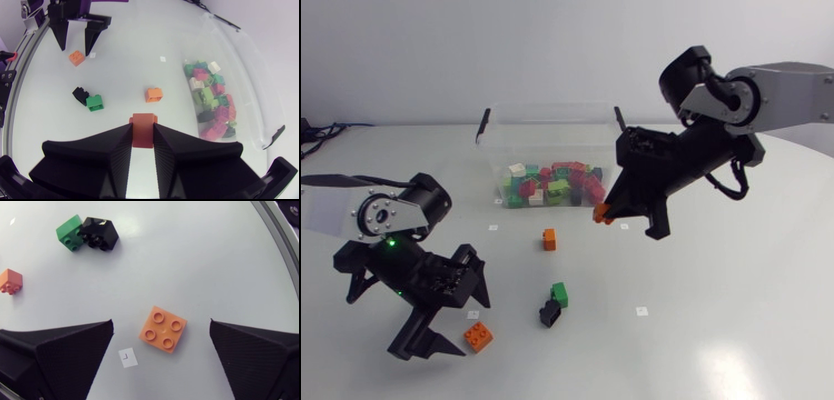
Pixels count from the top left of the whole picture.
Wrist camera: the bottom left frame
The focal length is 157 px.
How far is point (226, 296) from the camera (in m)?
0.151
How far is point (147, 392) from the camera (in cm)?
12.9
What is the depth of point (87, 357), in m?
0.068
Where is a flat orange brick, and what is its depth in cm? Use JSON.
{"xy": [163, 330], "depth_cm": 12.7}
